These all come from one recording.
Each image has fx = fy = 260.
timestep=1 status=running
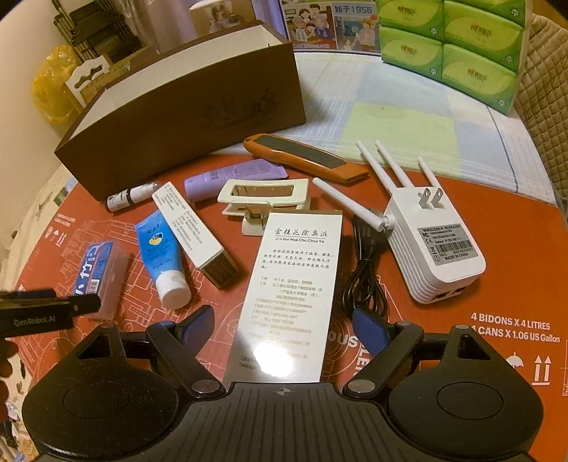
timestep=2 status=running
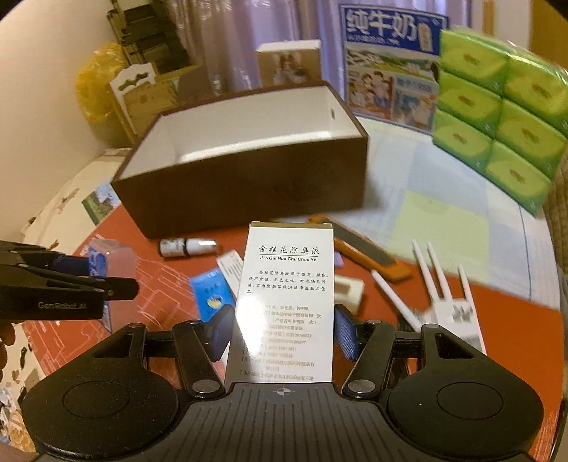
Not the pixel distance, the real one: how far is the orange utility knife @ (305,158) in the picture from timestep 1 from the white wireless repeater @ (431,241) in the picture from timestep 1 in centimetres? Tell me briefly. Roughly 15.7 cm in a straight line.
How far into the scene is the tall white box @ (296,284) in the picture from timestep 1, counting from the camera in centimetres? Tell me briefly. That's 17.4 cm.
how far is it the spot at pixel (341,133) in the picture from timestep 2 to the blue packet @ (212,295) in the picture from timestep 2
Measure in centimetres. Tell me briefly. Roughly 32.3 cm in a straight line.
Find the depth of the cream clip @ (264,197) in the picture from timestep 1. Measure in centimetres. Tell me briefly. Looks like 23.4 cm.
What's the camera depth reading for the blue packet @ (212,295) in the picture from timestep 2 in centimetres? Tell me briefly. The blue packet @ (212,295) in the picture from timestep 2 sits about 30.3 cm away.
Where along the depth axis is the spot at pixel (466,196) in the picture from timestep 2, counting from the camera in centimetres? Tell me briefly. The spot at pixel (466,196) in the picture from timestep 2 sits about 35.9 cm away.
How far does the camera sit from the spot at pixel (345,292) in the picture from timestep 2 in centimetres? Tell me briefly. Approximately 26.2 cm.
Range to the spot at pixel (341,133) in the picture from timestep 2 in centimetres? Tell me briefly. Approximately 41.0 cm.
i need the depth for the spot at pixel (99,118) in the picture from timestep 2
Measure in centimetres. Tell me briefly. 115.5 cm from the camera.
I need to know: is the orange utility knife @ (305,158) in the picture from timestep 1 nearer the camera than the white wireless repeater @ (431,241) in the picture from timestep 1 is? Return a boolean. False
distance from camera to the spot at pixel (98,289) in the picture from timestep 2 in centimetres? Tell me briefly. Maybe 13.4 cm.
